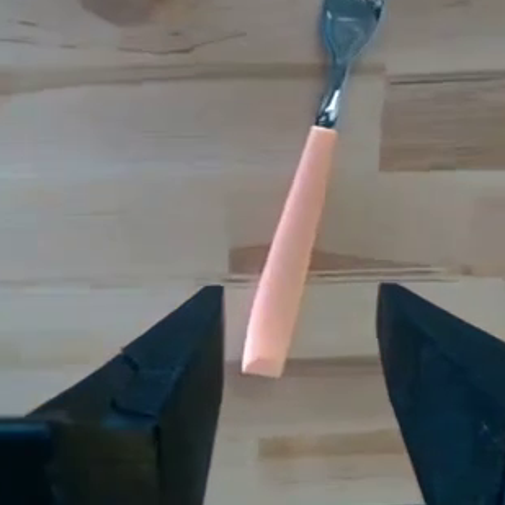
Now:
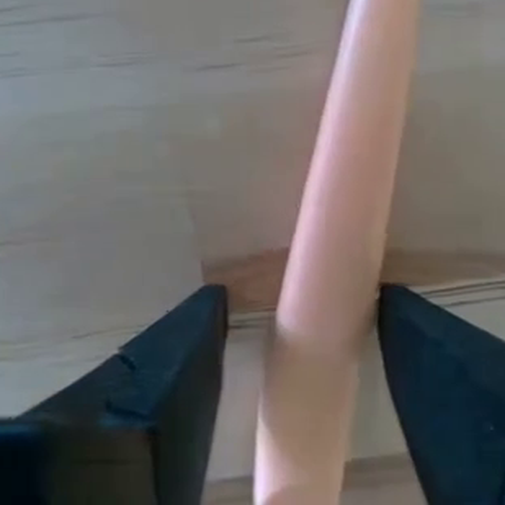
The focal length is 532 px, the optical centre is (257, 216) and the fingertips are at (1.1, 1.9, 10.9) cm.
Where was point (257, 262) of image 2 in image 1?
[255, 248]
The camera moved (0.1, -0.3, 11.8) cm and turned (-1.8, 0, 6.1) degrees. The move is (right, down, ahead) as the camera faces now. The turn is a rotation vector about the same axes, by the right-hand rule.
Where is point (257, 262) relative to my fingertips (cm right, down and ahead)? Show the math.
Match in image 1: (255, 248)
Lens distortion: small, but the parallax is too slight for a reliable depth
Depth ≈ 9.8 cm
Right of the camera = (x − centre x) × depth ÷ focal length = (257 − 257) × 9.8 ÷ 532 = 0.0 cm
Down from the camera = (y − centre y) × depth ÷ focal length = (262 − 216) × 9.8 ÷ 532 = 0.8 cm
Offset = (right, down, depth) − fingertips = (0.0, 0.8, 9.8) − (1.1, 1.9, 10.9) = (-1.1, -1.1, -1.1) cm
If I closed now, would that point be between the fingertips? maybe
